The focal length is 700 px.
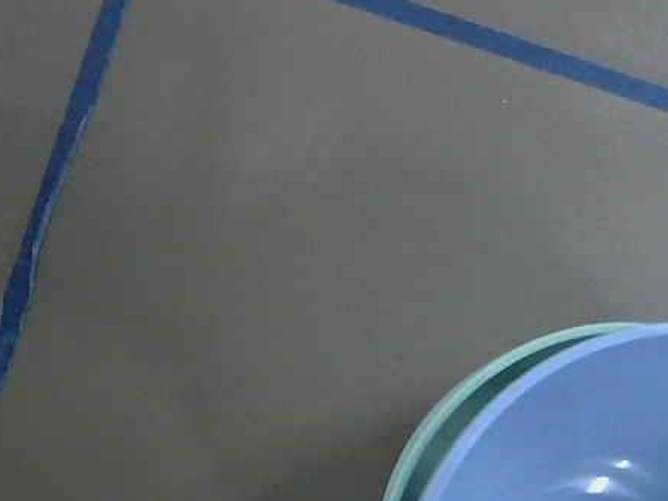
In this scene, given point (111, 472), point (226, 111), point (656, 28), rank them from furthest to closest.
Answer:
point (656, 28)
point (226, 111)
point (111, 472)

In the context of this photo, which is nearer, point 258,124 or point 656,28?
point 258,124

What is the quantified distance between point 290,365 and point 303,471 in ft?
0.129

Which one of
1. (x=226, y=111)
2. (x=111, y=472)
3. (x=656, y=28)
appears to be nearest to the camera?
(x=111, y=472)

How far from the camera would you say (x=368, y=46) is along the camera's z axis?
0.280m

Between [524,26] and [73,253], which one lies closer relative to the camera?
[73,253]

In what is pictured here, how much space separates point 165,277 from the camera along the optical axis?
26.1 centimetres

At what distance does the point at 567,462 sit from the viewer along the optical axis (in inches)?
8.18

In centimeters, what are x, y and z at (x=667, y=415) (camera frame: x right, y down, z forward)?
(9.5, 4.7, 19.7)

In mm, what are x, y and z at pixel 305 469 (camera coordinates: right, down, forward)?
(-11, 81, 258)

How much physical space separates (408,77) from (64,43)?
0.427ft

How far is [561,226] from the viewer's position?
28.1 centimetres

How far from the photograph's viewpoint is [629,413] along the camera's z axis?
0.650ft

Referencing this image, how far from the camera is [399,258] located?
0.272 m

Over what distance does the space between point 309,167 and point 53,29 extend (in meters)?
0.107

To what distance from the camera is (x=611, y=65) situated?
29.2cm

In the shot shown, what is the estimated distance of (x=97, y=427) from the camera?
0.252m

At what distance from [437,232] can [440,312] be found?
31 millimetres

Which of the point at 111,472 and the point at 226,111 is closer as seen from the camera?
the point at 111,472

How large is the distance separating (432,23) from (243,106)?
8.3 centimetres

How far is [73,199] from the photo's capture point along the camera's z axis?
0.853ft

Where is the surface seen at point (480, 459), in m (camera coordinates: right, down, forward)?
(0.042, 0.060, 0.200)

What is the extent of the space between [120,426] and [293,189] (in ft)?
0.353
